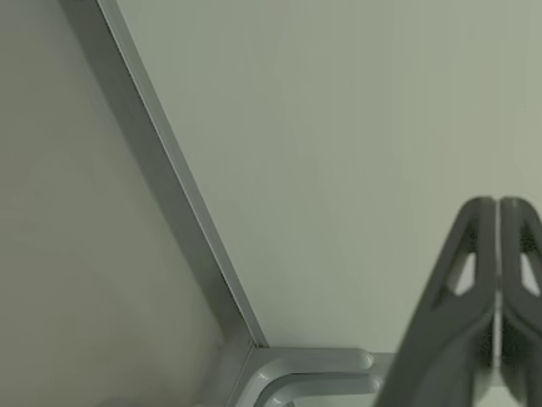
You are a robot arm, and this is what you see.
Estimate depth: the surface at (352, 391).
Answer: 0.988 metres
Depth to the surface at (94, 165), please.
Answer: 0.786 metres
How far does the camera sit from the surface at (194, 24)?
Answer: 0.669 metres
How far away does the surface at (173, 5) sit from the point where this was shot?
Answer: 0.662 metres
